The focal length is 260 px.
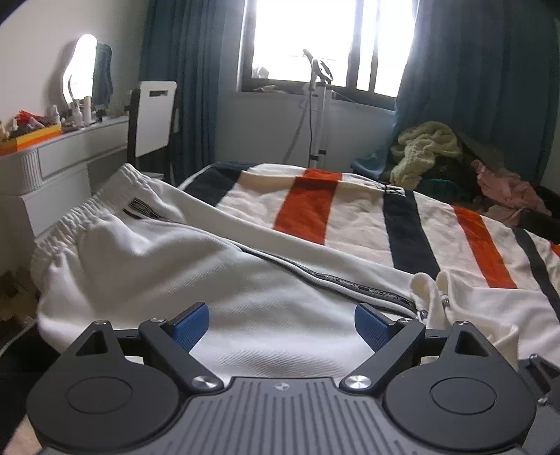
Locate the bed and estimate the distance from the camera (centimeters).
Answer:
(353,210), 51.4 centimeters

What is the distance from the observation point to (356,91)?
155.0 centimetres

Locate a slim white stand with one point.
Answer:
[320,117]

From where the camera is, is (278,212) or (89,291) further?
(278,212)

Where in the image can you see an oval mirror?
(78, 66)

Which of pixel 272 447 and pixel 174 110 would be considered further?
pixel 174 110

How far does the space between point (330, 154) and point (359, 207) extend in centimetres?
123.4

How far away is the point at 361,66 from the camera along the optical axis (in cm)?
147.7

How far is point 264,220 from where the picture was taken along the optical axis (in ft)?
1.436

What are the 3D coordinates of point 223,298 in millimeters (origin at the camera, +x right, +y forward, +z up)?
(-57, 250, -54)

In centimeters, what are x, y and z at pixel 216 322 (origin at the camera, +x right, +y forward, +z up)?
(-6.1, 22.9, -7.3)

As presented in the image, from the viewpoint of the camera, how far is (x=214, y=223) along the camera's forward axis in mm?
339

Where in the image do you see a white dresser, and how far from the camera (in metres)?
(66, 157), 0.761 metres

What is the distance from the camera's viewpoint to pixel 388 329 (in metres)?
0.107

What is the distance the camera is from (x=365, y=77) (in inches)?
59.48

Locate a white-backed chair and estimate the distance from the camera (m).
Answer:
(154, 119), 1.063 m

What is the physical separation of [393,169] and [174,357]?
4.779 ft

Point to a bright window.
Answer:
(329, 42)

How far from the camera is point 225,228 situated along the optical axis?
339mm

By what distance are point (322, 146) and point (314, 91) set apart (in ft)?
1.223

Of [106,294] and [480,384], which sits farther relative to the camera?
[106,294]

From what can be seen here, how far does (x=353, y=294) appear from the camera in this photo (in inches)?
11.26

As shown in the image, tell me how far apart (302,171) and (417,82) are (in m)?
1.310
